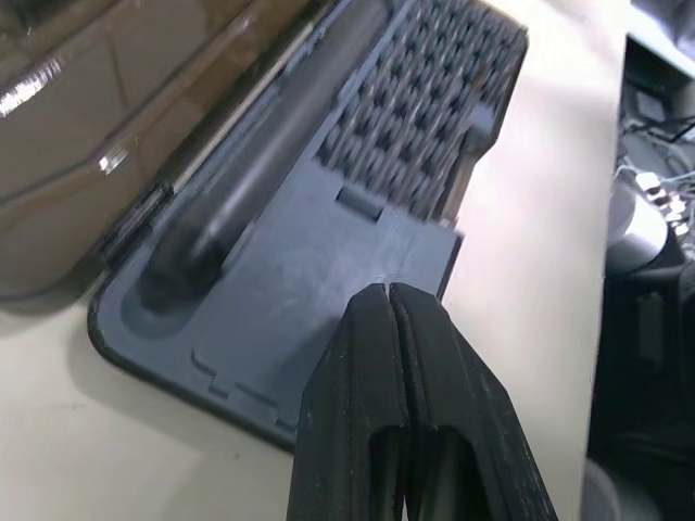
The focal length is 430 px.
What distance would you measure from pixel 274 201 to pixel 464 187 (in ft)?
0.227

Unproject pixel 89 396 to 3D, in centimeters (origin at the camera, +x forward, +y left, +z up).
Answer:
(10.1, 6.2, -3.2)

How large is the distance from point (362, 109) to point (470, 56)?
65mm

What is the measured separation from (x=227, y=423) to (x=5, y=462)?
4.8cm

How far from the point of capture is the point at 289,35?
16.3cm

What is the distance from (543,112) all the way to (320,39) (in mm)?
116

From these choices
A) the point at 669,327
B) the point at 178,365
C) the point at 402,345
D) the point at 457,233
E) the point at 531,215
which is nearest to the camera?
the point at 402,345

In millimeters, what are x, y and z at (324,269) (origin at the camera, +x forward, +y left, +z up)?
(113, 6, -2)

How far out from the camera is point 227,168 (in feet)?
0.364

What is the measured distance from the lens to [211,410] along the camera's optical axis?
0.099 m

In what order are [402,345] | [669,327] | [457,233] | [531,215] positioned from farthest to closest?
1. [669,327]
2. [531,215]
3. [457,233]
4. [402,345]

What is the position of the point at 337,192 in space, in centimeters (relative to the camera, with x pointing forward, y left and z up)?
(12.6, 0.3, 2.0)

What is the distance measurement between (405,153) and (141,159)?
0.264 ft

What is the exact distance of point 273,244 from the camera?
11.2 cm

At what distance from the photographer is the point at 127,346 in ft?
0.307

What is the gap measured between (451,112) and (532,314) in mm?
79

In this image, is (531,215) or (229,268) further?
(531,215)

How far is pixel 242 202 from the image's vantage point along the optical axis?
0.107 m

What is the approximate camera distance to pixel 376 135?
141 millimetres

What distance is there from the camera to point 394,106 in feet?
0.489

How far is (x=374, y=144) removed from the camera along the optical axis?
0.457ft

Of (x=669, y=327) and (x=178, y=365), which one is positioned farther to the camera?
(x=669, y=327)

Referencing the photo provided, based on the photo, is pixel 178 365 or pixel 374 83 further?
pixel 374 83
